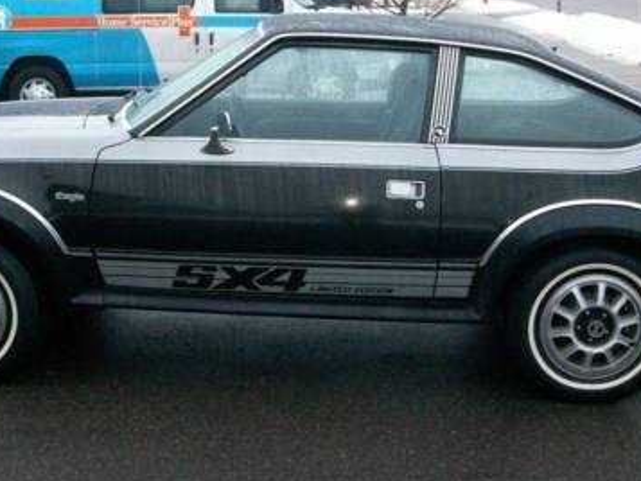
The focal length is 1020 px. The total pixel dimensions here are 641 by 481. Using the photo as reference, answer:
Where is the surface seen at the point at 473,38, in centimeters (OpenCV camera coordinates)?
(69, -91, 458)

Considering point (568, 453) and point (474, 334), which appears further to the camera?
point (474, 334)

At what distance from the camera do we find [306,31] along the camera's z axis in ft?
14.9

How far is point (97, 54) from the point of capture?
11.9 metres

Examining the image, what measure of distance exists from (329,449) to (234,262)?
3.04 feet

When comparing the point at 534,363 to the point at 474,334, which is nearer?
the point at 534,363

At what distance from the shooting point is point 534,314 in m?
4.45

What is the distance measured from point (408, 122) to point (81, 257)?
1.56m

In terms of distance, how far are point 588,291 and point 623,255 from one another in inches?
8.6

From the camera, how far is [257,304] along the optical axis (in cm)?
450

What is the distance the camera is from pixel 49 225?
4.41m

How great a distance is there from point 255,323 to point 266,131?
1446 mm

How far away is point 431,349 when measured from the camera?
525 cm

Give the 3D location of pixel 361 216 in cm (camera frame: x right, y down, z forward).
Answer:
(18, -10, 435)

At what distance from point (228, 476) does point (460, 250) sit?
4.55 feet

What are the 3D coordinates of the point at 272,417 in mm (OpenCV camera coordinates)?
(-210, 763, 4391)

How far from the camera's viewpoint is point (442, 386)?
4.75 metres

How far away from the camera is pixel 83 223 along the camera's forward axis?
4416mm

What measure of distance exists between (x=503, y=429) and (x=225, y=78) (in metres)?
1.94

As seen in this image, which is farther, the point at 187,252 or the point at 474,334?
the point at 474,334

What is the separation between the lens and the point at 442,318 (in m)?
4.51
